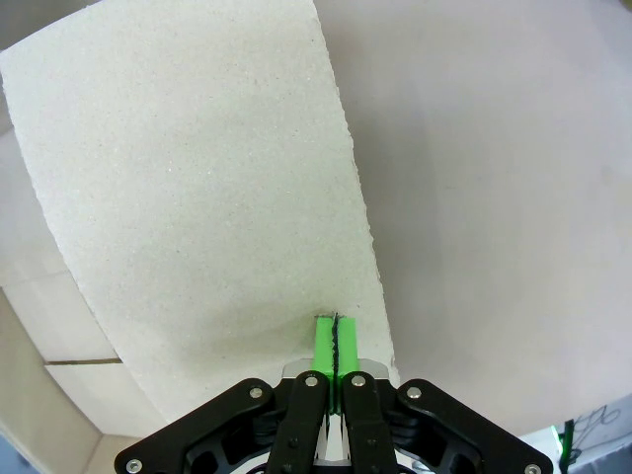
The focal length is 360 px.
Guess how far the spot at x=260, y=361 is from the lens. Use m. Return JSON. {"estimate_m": 0.143}
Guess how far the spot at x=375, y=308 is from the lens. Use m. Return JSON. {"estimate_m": 0.139}
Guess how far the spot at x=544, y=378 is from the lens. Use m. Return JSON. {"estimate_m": 0.263}
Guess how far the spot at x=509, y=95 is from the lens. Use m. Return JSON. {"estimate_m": 0.174}
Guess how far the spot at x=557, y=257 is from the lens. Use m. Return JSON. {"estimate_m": 0.214}
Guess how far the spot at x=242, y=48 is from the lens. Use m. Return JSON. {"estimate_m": 0.096}
